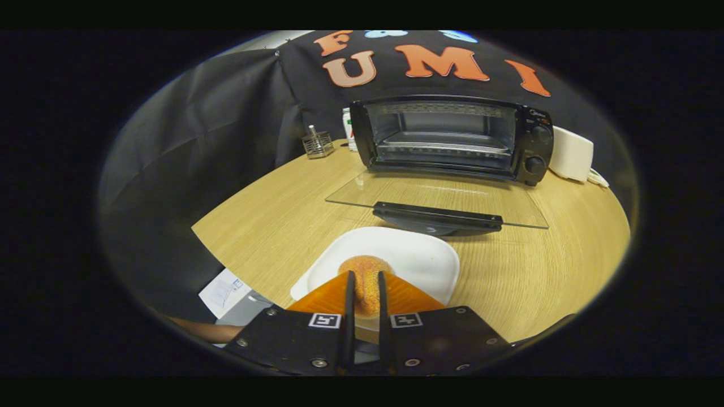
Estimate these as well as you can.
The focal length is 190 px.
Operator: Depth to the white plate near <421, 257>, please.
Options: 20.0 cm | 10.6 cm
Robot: 20.0 cm
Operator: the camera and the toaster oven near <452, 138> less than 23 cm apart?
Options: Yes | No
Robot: No
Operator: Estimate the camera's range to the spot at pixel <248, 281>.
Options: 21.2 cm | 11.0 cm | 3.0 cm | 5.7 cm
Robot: 21.2 cm
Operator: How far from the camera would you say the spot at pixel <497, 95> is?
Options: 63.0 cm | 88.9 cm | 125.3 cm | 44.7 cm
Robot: 44.7 cm
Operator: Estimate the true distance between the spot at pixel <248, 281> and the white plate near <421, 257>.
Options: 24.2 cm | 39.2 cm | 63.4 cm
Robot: 24.2 cm
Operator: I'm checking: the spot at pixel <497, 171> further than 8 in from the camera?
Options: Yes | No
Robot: Yes
